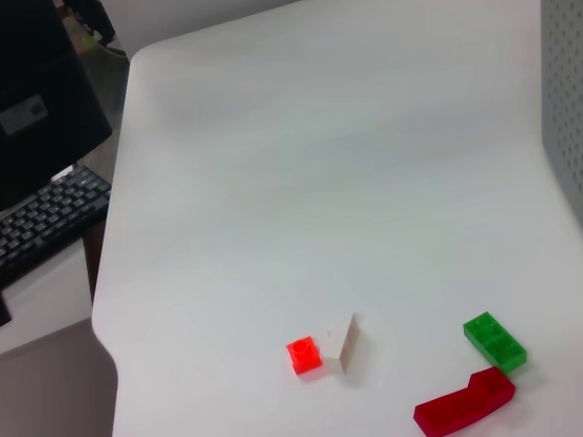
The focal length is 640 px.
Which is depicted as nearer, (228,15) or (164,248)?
(164,248)

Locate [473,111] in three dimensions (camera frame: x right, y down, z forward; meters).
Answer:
(0.137, -0.081, 0.482)

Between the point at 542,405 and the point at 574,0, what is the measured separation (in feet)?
0.617

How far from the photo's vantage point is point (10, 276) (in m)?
0.783

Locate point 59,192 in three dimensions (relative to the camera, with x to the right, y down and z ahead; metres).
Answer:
(-0.303, -0.034, 0.856)

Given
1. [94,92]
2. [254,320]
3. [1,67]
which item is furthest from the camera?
[94,92]

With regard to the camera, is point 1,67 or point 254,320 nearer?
point 254,320

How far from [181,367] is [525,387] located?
0.191 metres

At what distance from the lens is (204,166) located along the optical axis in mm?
520

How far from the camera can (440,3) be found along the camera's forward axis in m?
0.617

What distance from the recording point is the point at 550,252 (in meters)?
0.366

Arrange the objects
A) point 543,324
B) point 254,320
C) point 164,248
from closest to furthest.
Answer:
point 543,324 < point 254,320 < point 164,248

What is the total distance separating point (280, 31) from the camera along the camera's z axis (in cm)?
66.1

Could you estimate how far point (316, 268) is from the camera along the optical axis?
0.405 meters

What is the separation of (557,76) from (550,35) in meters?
0.024

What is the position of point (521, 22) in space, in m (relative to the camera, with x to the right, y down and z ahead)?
(0.199, -0.170, 0.556)

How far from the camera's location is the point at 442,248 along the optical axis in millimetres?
390

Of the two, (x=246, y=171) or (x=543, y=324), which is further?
(x=246, y=171)

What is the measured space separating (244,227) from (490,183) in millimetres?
170

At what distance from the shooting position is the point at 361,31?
617 mm

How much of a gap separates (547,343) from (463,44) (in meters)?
0.313

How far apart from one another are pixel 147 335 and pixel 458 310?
0.190 m

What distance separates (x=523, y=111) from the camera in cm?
46.6
